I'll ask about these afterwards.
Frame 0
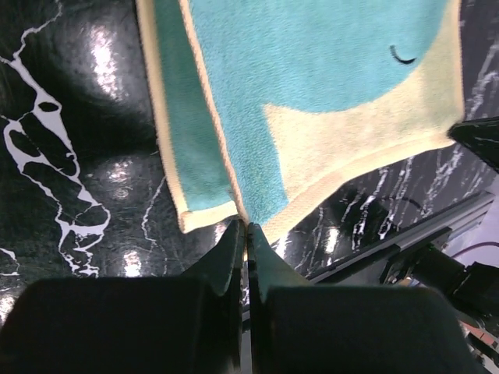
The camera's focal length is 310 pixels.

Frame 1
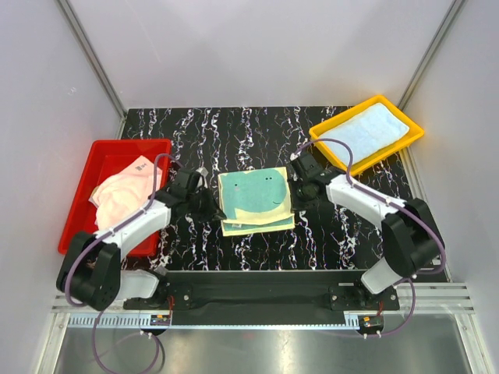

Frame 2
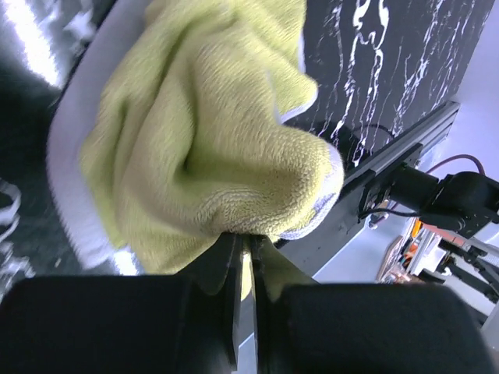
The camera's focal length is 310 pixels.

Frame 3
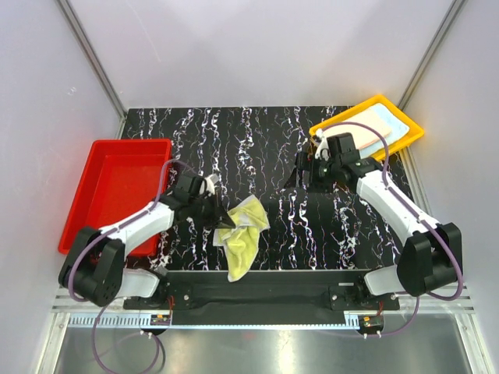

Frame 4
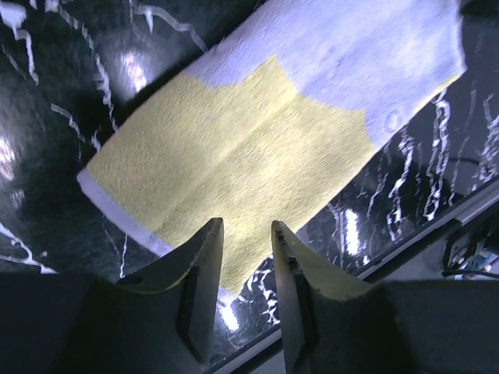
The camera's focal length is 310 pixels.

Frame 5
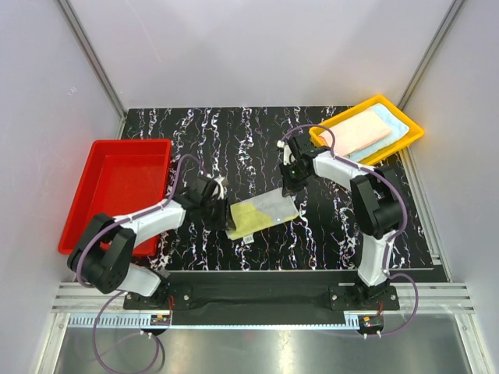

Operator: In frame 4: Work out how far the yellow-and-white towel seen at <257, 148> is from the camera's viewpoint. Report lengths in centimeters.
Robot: Roughly 17.6cm.
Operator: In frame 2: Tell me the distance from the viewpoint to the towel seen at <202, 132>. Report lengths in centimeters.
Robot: Its depth is about 13.5cm.
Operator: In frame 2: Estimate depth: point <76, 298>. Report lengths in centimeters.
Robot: It's roughly 3.3cm from the lens.
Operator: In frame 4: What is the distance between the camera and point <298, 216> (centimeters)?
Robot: Roughly 20.1cm.
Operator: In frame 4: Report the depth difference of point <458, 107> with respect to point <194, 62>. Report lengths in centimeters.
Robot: Roughly 14.7cm farther from the camera.
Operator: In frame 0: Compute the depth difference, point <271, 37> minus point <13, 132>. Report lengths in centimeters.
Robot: Something like 4.0cm.
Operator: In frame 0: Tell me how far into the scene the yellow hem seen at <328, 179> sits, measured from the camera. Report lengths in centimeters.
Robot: It's 21.9cm away.
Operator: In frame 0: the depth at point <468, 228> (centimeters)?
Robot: The depth is 65.9cm.
